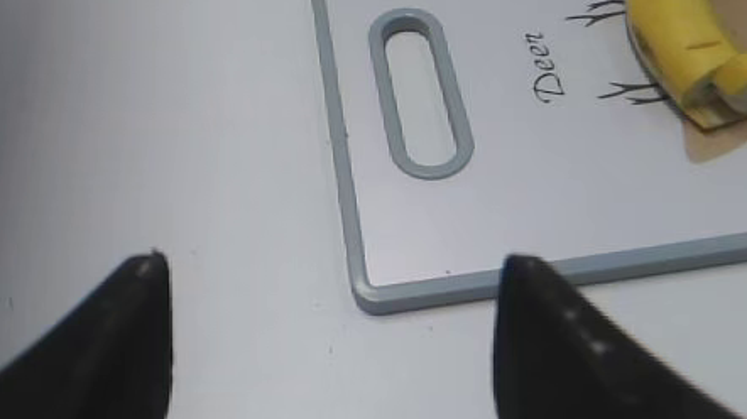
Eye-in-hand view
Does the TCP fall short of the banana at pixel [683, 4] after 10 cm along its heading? Yep
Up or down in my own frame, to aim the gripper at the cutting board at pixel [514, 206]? Down
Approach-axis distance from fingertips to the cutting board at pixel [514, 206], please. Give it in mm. 228 mm
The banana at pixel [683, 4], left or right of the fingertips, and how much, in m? Right: 0.170 m
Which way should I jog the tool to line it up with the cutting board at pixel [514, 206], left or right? Right
